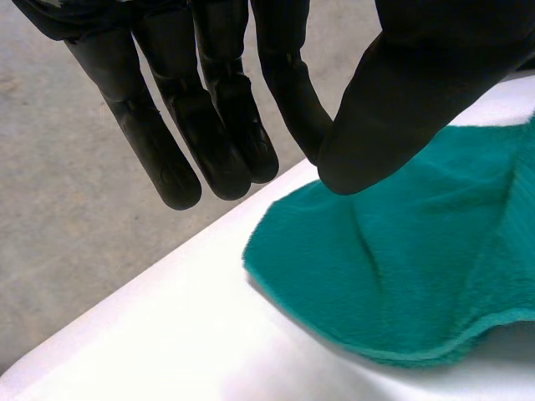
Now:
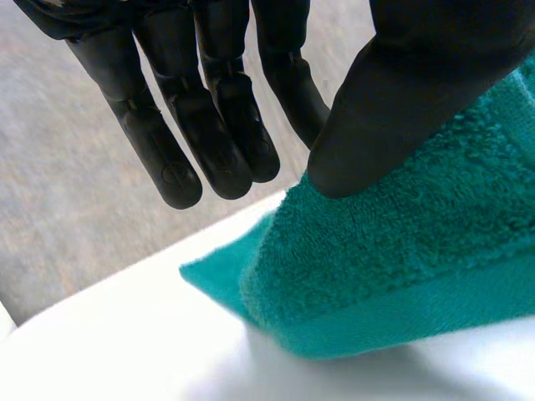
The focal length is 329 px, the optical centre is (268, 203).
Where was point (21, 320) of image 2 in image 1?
out of view
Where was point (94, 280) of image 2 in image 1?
[61, 324]
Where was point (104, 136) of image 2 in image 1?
[45, 195]
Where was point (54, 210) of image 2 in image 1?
[10, 271]
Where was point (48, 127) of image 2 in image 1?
out of view
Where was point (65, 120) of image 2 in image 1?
[3, 188]
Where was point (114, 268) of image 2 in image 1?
[78, 311]
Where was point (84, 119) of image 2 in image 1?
[22, 183]
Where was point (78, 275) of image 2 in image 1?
[45, 323]
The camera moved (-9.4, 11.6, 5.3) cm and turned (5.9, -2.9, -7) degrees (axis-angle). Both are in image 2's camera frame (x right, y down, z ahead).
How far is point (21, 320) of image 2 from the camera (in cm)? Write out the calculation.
Match in image 1: out of view, so can't triangulate
Depth ≈ 52.4 cm
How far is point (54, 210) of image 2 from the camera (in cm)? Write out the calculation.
Match in image 1: (10, 271)
Lens distortion: small
Without the rotation = (10, 271) rotated by (-5.9, 2.9, 7) degrees = (23, 273)
Shift in y = 273 - 210 = 63 px
Pixels from centre = 273 - 203 = 70 px
Depth = (focal length · move down - pixels from centre · move ahead) / shift = (329 · 11.6 - 70 · 5.3) / 63 = (3816.4 - 371) / 63 = 3445.4 / 63 = 54.7 cm
